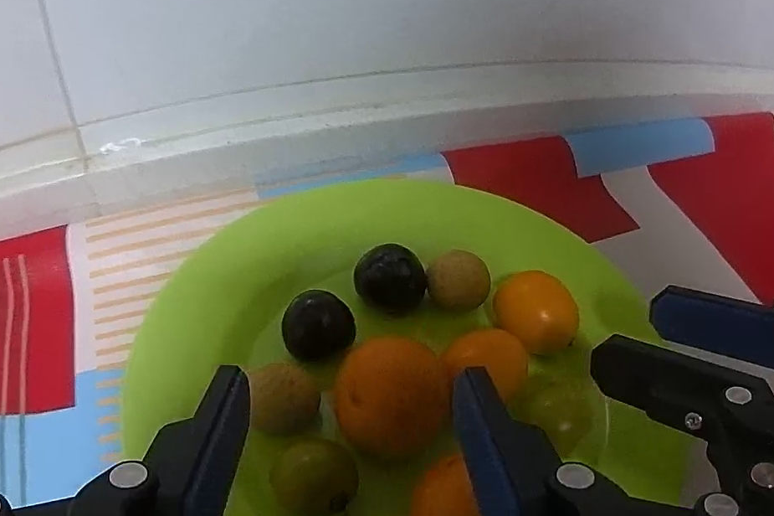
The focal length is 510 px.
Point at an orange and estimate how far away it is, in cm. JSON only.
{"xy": [392, 388], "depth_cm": 16.0}
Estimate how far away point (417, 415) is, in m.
0.158
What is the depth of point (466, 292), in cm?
20.8
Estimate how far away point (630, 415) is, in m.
0.174
